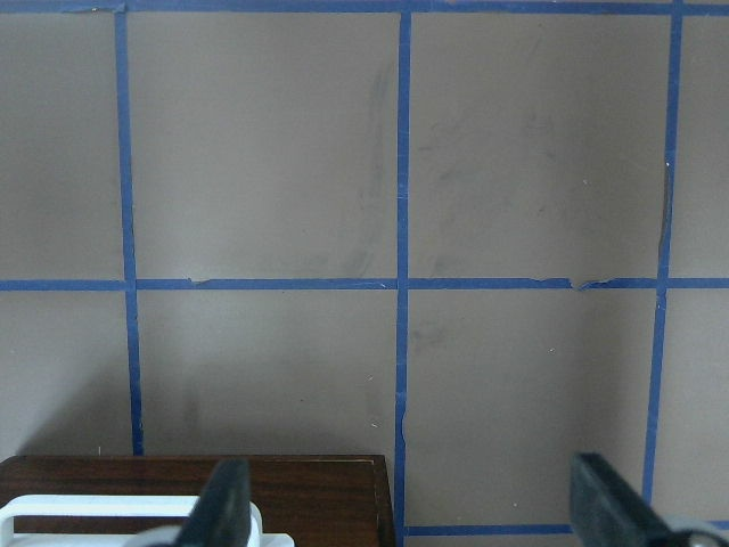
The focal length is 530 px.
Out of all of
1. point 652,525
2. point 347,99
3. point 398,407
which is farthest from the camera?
point 398,407

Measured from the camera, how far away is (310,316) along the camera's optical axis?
0.480m

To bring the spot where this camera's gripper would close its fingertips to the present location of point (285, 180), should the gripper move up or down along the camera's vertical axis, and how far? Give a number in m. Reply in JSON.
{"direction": "up", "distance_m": 0.139}

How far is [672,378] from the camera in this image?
495 millimetres

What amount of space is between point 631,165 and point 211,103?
37.6 centimetres

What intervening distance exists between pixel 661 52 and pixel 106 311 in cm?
54.4

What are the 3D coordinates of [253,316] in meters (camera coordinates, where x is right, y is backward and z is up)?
(-0.107, -0.478, -0.042)

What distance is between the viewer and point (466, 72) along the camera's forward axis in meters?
0.459

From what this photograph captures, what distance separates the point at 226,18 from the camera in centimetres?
44.9

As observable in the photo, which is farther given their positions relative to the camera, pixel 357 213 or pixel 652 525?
pixel 357 213

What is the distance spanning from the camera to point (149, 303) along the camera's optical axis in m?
0.475

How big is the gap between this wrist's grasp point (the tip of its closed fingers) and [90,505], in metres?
0.263

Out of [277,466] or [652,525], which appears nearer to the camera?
[652,525]

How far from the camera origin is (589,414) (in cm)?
49.7

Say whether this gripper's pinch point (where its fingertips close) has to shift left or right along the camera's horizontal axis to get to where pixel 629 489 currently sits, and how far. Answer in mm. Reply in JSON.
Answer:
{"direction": "right", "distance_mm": 50}

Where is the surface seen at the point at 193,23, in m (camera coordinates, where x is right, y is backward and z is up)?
(-0.152, -0.449, 0.211)

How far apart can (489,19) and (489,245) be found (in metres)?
0.195

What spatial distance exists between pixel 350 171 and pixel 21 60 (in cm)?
29.8

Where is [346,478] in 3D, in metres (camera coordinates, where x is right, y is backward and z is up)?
(-0.020, -0.447, -0.176)

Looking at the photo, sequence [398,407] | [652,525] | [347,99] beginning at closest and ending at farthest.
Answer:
1. [652,525]
2. [347,99]
3. [398,407]

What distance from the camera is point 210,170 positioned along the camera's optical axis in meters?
0.463

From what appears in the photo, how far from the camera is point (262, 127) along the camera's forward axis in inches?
18.12

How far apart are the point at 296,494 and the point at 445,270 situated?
22.6 centimetres

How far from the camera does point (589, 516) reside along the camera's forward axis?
133 mm

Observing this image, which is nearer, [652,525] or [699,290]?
[652,525]

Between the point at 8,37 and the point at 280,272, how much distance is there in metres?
0.307

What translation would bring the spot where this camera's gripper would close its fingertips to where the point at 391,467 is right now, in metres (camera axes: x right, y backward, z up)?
(0.008, -0.337, -0.126)
